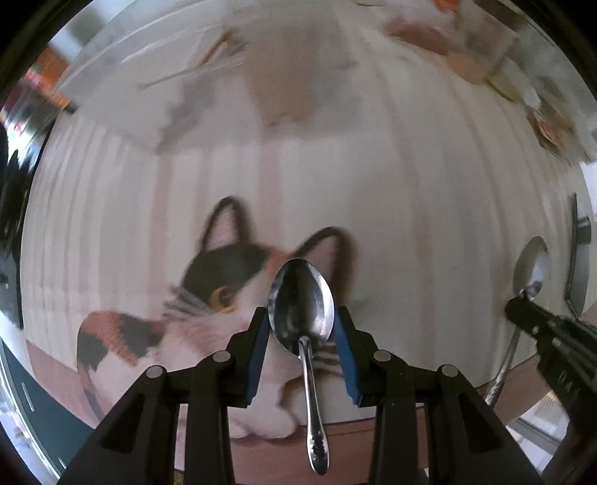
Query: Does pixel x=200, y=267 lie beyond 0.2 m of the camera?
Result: no
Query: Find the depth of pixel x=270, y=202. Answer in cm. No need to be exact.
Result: 14 cm
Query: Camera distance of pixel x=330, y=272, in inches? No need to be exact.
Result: 5 in
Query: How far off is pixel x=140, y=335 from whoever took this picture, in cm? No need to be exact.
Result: 13 cm
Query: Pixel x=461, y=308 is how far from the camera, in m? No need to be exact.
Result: 0.13 m
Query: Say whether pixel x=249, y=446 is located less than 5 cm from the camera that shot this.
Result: no
